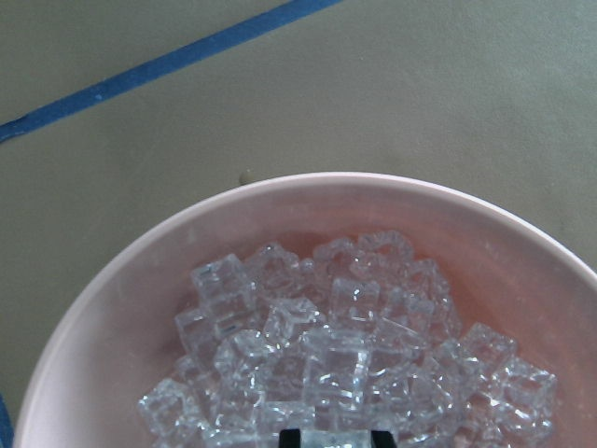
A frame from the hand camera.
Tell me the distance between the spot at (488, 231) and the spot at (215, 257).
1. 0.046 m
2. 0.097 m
2
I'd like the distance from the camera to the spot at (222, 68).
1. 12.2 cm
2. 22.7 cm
2
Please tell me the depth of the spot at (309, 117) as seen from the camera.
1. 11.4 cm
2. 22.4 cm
2
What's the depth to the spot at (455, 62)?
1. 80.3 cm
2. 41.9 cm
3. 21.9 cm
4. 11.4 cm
3
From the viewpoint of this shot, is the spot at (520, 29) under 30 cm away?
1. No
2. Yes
2
